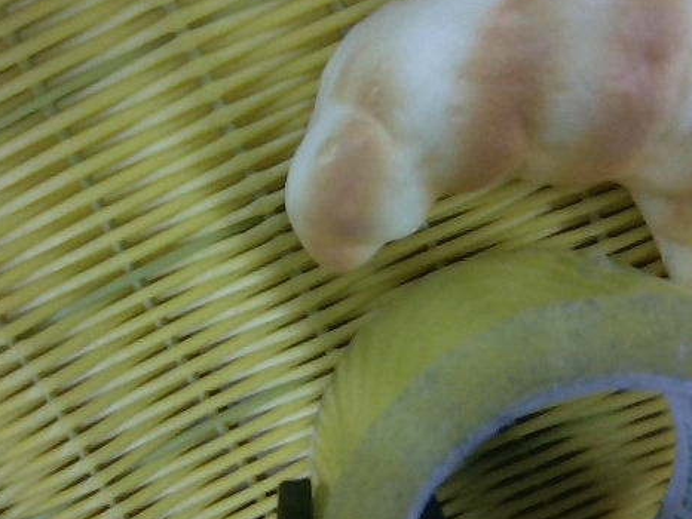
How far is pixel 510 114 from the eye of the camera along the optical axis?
128 mm

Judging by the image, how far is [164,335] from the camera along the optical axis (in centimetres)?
16.2

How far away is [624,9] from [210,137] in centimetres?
8.5

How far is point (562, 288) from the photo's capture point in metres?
0.13

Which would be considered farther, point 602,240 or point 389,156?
point 602,240

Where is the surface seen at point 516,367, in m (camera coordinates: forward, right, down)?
(0.121, 0.029, 0.019)

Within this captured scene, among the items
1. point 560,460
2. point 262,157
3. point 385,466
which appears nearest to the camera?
point 385,466

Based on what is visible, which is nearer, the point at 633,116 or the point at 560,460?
the point at 633,116

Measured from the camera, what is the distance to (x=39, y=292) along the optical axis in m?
0.16

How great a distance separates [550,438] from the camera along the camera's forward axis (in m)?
0.18

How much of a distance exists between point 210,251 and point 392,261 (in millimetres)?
43

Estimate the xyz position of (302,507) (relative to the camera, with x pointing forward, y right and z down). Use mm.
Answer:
(138, -9, 50)

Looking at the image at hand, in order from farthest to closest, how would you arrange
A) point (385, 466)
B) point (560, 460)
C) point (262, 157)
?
point (560, 460) → point (262, 157) → point (385, 466)

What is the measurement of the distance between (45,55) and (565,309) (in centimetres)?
11.6

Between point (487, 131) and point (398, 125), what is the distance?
0.65 inches

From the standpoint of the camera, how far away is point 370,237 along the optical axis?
0.14m

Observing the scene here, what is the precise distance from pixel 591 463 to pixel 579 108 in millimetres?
104

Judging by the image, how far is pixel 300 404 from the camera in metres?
0.17

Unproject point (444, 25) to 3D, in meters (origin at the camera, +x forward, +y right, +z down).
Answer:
(0.125, 0.017, -0.042)

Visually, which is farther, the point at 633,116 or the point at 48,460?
the point at 48,460

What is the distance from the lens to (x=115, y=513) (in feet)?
0.56

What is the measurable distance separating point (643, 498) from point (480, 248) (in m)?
0.09

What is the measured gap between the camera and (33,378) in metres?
0.16
